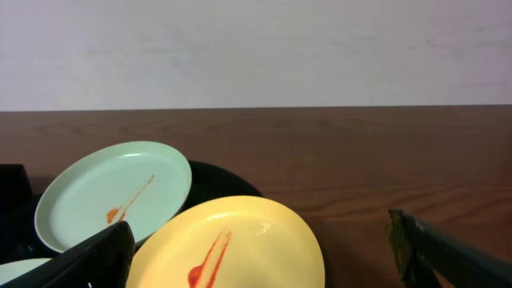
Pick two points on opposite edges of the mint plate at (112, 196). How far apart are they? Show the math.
Physical size ~ 17.8 cm
Edges: (38, 204), (190, 185)
Apparent size = sqrt((190 - 38)**2 + (204 - 185)**2) = 153 px
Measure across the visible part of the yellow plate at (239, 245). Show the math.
Physical size ~ 17.2 cm
Edges: (146, 242), (317, 242)
Apparent size = 317 - 146 = 171 px
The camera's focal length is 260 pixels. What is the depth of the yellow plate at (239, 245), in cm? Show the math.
Distance from the camera = focal length * physical size / apparent size = 260 * 17.2 / 171 = 26.2 cm
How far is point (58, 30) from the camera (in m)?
0.56
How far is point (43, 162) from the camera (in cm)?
44.4
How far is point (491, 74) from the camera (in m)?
0.56
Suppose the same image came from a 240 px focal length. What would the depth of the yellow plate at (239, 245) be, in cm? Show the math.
Distance from the camera = focal length * physical size / apparent size = 240 * 17.2 / 171 = 24.1 cm
